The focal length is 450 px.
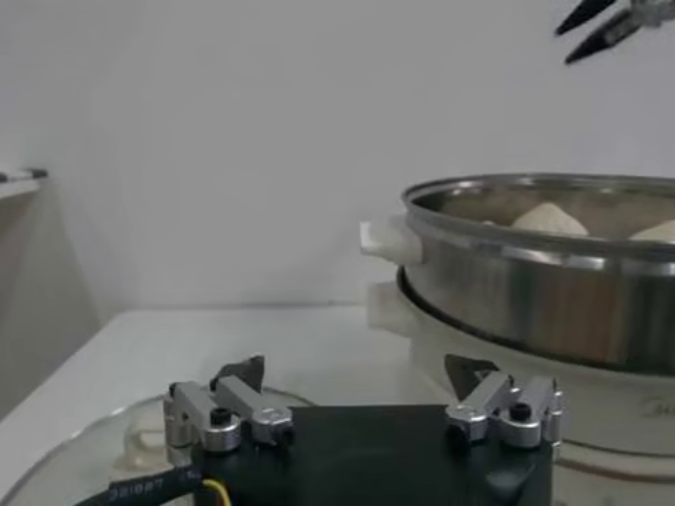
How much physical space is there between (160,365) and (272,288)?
0.700 ft

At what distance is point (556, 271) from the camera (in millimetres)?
249

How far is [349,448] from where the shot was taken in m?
0.148

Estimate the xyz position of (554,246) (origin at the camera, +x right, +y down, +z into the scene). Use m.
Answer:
(0.118, -0.003, 0.247)

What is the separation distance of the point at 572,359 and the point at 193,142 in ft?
1.836

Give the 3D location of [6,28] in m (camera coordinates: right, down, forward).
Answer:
(-0.446, -0.302, 0.599)

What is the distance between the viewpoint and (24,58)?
0.610 m

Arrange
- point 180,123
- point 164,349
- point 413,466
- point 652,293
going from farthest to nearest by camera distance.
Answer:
1. point 180,123
2. point 164,349
3. point 652,293
4. point 413,466

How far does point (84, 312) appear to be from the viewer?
0.715 metres

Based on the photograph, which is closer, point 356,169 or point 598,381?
point 598,381

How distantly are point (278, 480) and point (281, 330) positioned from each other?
505 millimetres

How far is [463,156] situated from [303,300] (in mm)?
323

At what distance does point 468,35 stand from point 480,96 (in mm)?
81

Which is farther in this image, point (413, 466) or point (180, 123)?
point (180, 123)

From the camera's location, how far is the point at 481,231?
27.3 centimetres

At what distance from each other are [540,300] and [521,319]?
0.67 inches

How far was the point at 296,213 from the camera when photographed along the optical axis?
0.672m

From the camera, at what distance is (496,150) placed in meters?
0.644

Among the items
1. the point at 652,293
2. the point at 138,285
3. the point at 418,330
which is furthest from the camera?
the point at 138,285

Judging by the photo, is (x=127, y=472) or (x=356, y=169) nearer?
(x=127, y=472)

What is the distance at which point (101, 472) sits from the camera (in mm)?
378

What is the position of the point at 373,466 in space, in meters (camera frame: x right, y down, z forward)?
(0.011, 0.066, 0.139)

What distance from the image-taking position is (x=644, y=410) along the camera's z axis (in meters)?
0.253
